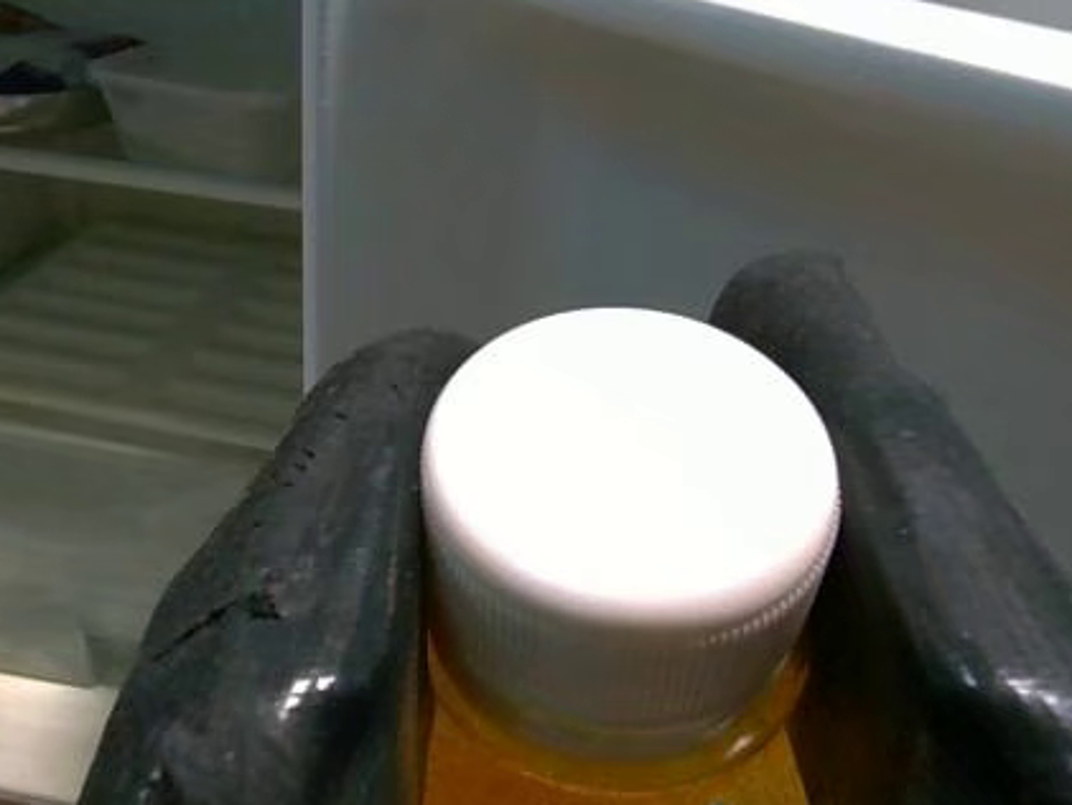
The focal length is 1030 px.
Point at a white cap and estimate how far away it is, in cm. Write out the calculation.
Location: (630, 475)
Opposite edges: (630, 309), (630, 755)
Apparent span = 755 − 309 = 446 px
Real span ≈ 3.2 cm
Distance from the camera = focal length × real span ÷ apparent span = 1030 × 3.2 ÷ 446 = 7.4 cm
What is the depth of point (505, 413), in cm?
7.3
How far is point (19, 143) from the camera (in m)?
0.56
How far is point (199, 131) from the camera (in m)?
0.53
